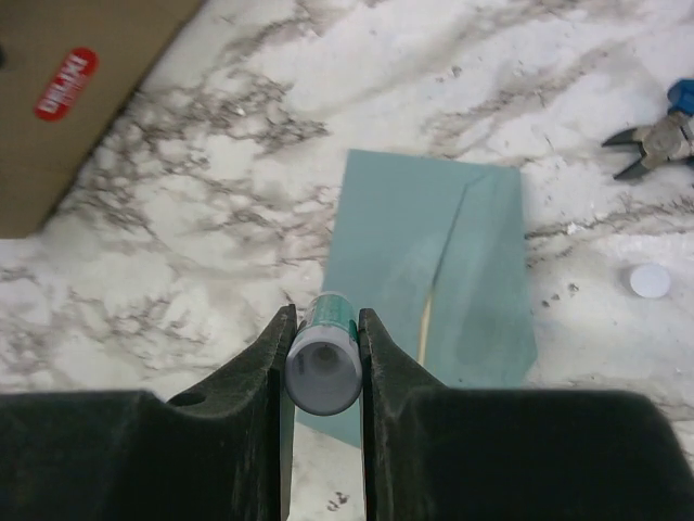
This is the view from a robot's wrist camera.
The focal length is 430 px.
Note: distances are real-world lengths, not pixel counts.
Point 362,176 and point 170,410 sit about 295 mm from each other.
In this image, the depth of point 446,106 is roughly 300 mm.
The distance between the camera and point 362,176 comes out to 324 mm.
